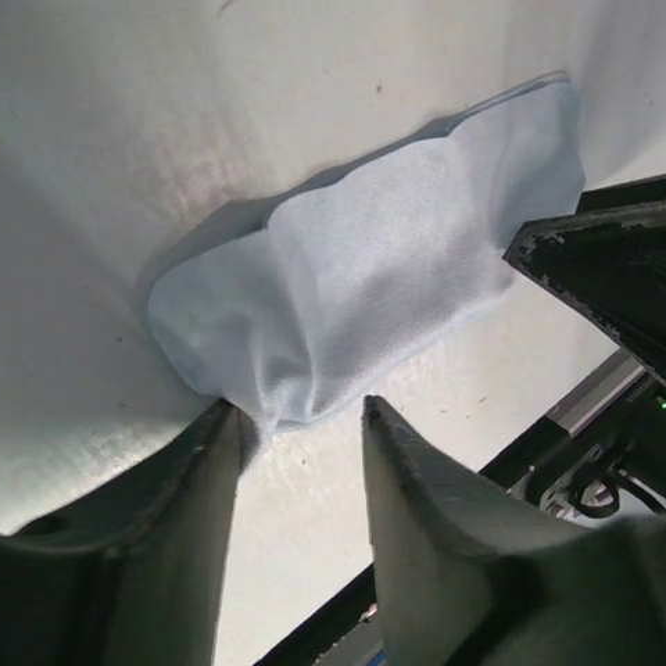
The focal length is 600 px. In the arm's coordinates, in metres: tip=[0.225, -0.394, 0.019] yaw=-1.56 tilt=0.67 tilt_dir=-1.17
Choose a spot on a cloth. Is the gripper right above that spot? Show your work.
Cloth: pixel (314, 301)
Where the gripper would land: (285, 396)
Gap right in the image ≈ 0.011 m
Gap up in the image ≈ 0.023 m
Image right, in the arm's axes = (cos(yaw), sin(yaw)) = (cos(-1.56), sin(-1.56)) = (0.011, -1.000)
Image up, in the arm's axes = (-sin(yaw), cos(yaw)) = (1.000, 0.011)
Move = gap right * image right + gap up * image up = 0.011 * (0.011, -1.000) + 0.023 * (1.000, 0.011) = (0.023, -0.011) m
Goal = tip + move = (0.225, -0.394) + (0.023, -0.011) = (0.248, -0.405) m
Distance to move = sqrt(0.023^2 + (-0.011)^2) = 0.025 m
Lined up (within 0.02 m)? 0.025 >= 0.02, so no
